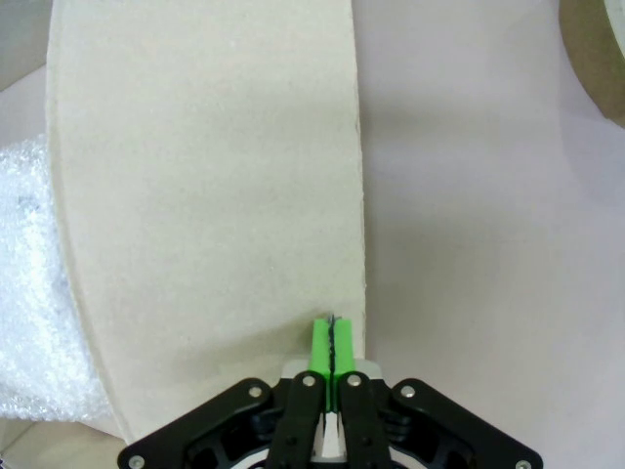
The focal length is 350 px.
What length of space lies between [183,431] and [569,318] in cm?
22.0

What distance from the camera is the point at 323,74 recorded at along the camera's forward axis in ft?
0.442

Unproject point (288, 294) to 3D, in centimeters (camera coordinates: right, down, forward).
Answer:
(-1.1, 2.2, 14.6)

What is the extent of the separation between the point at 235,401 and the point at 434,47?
18.0 cm

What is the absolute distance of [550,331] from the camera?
0.590ft

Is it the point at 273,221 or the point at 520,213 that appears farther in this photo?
the point at 520,213

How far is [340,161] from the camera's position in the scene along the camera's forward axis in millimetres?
143

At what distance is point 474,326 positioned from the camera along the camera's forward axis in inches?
7.38

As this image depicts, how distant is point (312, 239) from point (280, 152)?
3.8 cm

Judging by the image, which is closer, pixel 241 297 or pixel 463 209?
pixel 241 297

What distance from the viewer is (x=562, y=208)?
6.36 inches

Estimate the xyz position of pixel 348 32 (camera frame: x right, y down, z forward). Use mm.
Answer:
(15, -93, 135)

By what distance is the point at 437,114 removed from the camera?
0.533ft

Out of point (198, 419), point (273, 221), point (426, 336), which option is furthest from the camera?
point (426, 336)

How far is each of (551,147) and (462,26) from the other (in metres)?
0.081

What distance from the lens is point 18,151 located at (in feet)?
0.639

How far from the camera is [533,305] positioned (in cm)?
17.8

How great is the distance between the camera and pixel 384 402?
3.79 inches

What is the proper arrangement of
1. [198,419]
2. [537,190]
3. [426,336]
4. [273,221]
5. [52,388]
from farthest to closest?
1. [52,388]
2. [426,336]
3. [537,190]
4. [273,221]
5. [198,419]

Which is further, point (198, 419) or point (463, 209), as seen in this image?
point (463, 209)

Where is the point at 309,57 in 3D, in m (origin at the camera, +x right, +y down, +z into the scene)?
(-0.002, -0.077, 0.131)

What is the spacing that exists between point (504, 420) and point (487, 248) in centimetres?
13.3

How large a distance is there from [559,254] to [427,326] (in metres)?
0.091
